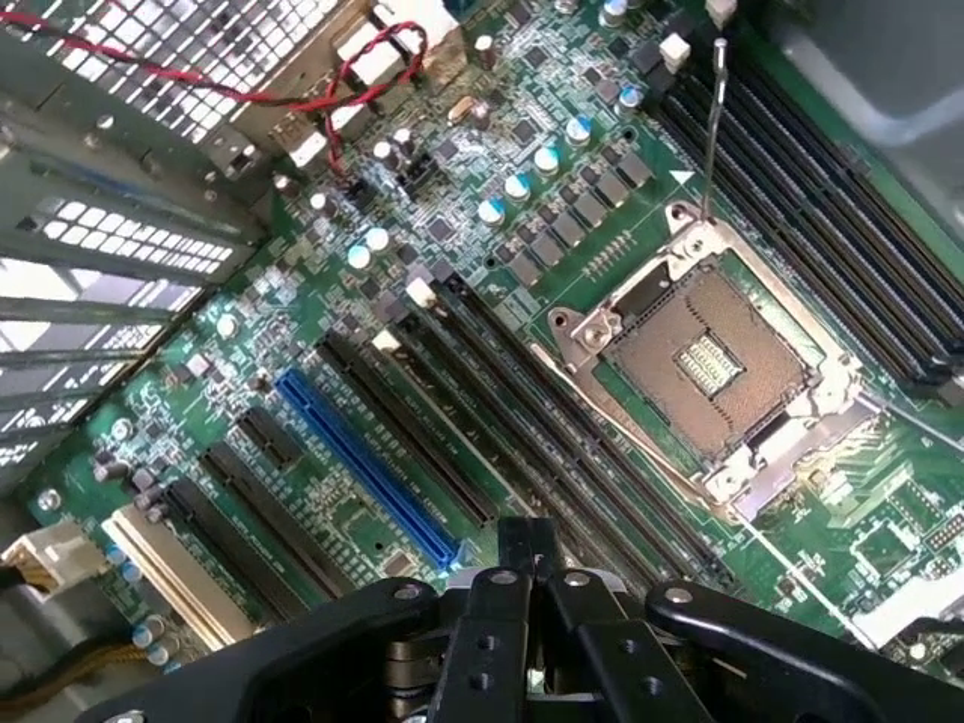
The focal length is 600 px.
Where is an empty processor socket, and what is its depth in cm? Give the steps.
Location: (699, 362)
Edge pixels: (656, 304), (765, 425)
Apparent size = sqrt((765 - 656)^2 + (425 - 304)^2) = 163 px
True size: about 5.7 cm
Distance from the camera = focal length * true size / apparent size = 600 * 5.7 / 163 = 21.0 cm
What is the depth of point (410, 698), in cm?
10.1
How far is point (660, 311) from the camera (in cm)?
21.0
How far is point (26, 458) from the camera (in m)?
0.219
